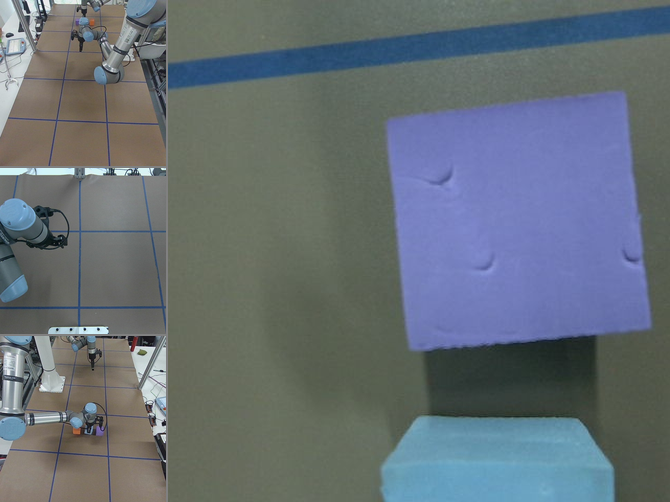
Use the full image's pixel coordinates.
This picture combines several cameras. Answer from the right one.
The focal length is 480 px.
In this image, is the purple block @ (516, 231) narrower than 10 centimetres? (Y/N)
Y
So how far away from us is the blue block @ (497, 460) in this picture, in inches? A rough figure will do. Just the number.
5
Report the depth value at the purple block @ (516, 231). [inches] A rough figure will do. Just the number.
5
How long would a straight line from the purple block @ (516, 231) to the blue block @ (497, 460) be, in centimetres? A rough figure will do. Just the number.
6
